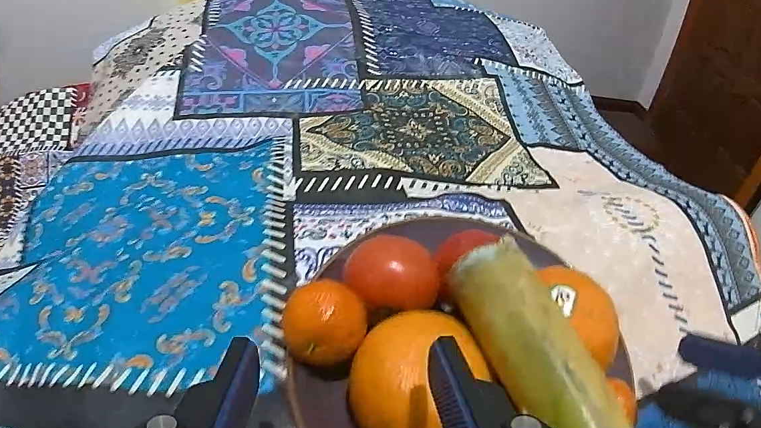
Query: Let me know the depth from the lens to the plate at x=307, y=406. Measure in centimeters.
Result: 17.0 cm.
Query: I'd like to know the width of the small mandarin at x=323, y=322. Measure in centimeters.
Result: 3.7 cm.
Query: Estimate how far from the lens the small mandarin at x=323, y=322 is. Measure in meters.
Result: 0.169 m.
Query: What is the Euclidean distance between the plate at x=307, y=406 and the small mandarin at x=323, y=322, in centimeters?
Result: 3.9 cm.
